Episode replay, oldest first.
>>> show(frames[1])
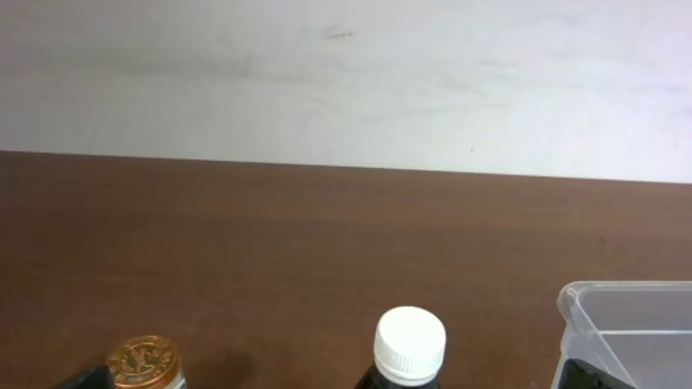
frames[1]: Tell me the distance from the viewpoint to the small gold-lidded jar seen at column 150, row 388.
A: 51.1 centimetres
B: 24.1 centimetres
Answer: B
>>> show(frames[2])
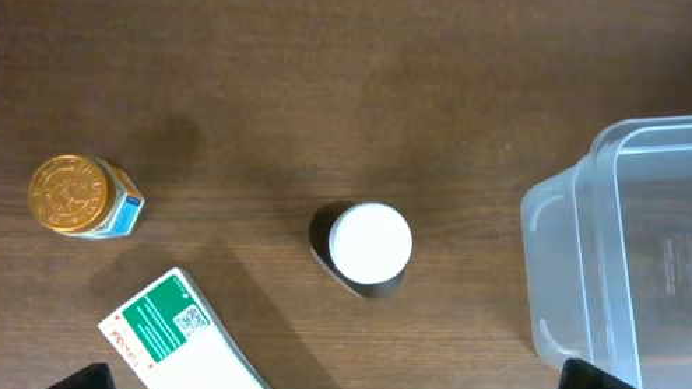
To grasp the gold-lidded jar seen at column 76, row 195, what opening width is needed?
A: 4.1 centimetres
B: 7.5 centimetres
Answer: A
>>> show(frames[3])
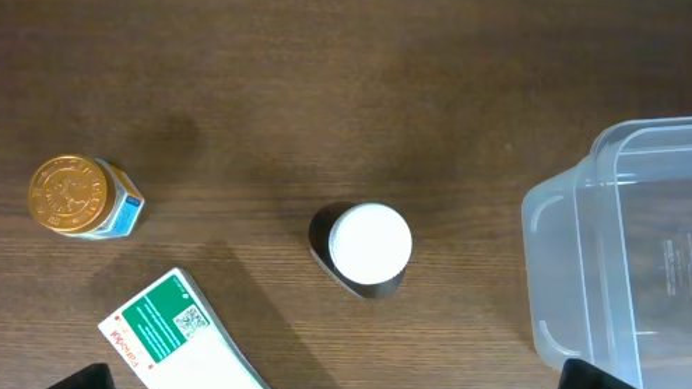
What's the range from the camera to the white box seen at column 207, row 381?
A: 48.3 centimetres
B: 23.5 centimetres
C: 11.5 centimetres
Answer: B
